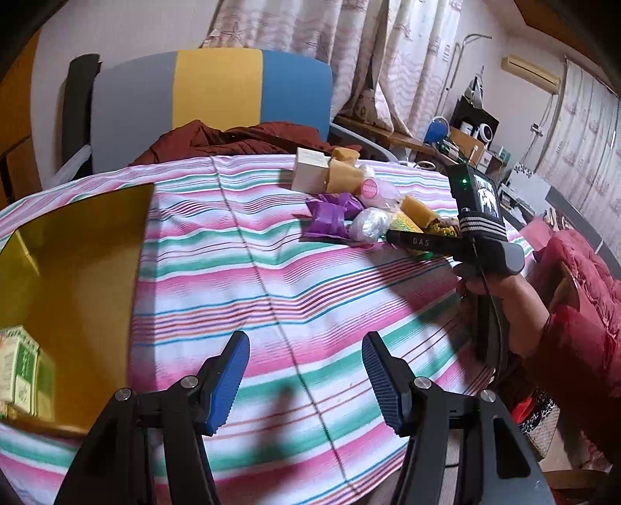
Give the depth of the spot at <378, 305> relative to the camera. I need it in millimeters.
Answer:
It's 223 mm away.
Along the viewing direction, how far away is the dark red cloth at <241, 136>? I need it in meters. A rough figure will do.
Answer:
It's 0.57 m away.
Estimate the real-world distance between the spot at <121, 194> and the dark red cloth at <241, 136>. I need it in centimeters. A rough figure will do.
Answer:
Somewhere around 45 cm.
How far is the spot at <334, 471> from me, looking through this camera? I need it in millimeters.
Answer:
Around 117 mm.
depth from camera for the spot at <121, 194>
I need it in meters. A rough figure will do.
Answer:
The camera is 0.22 m from the spot at <121, 194>.
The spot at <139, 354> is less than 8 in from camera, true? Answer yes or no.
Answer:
Yes.
